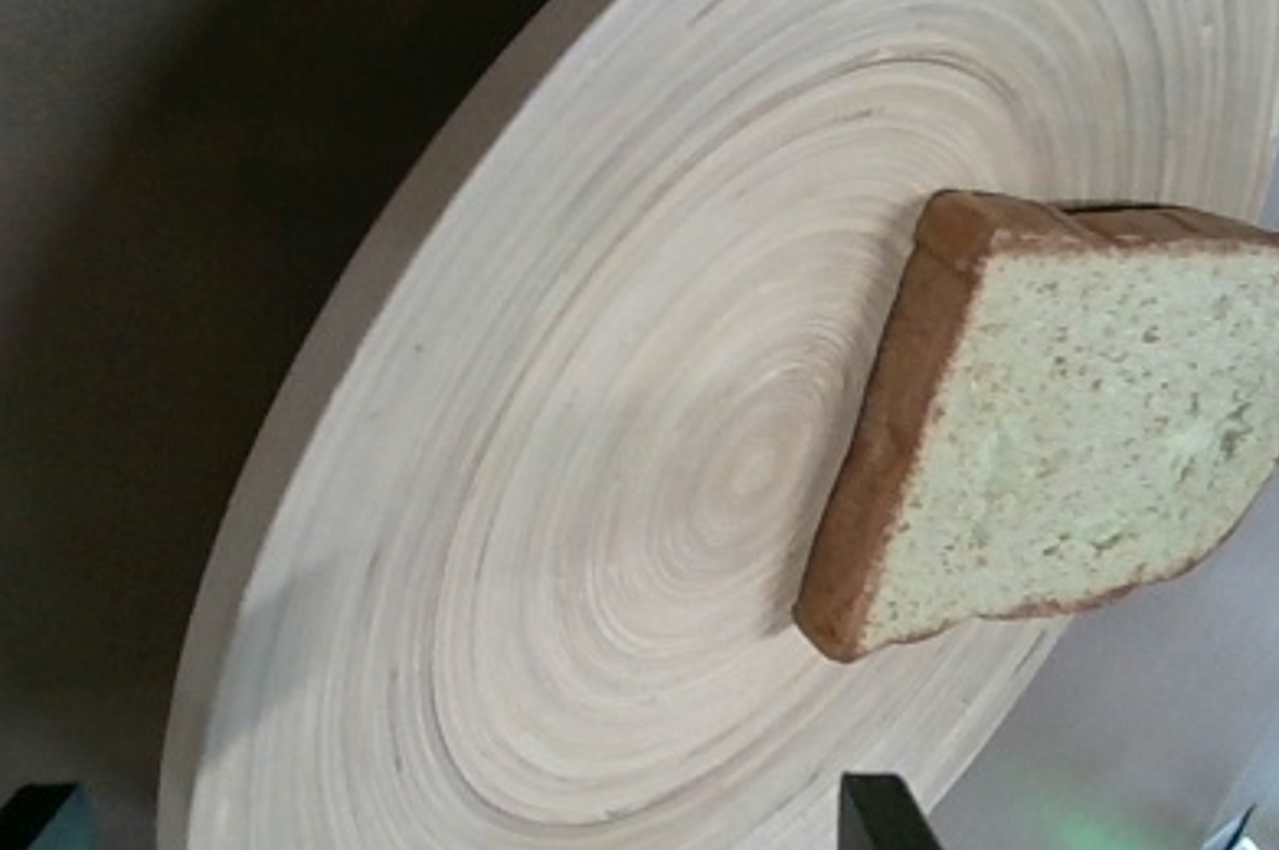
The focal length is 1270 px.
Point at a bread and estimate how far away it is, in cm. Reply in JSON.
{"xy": [1097, 377], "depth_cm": 29.5}
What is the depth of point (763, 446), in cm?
27.6
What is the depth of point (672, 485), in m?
0.259
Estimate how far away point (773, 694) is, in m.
0.324
